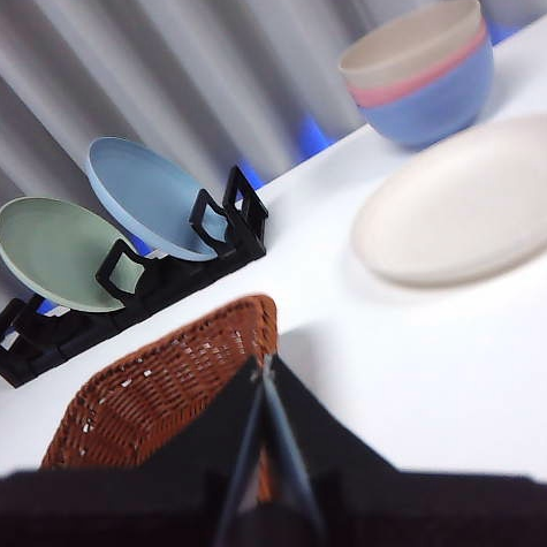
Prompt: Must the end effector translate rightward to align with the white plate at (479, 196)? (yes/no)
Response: Yes.

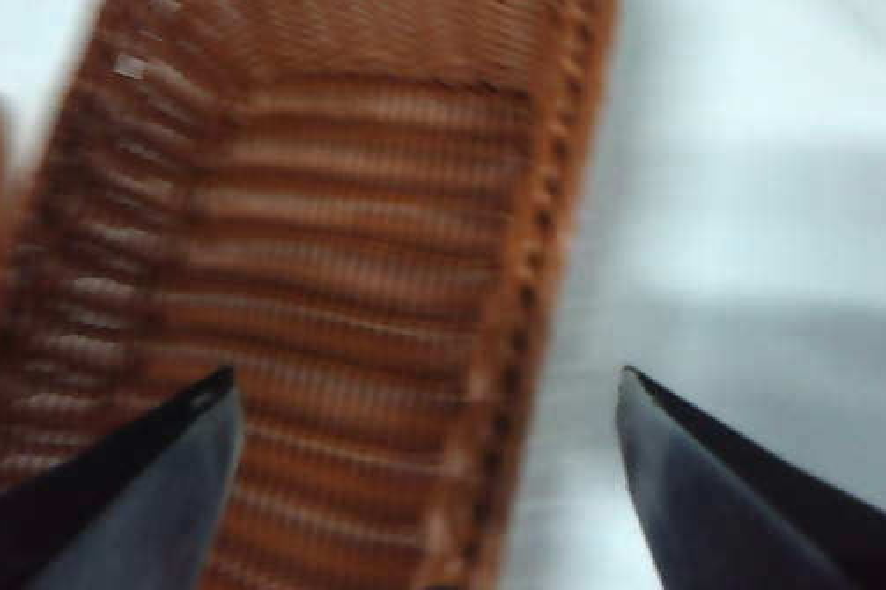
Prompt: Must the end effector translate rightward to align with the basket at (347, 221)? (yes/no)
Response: No.

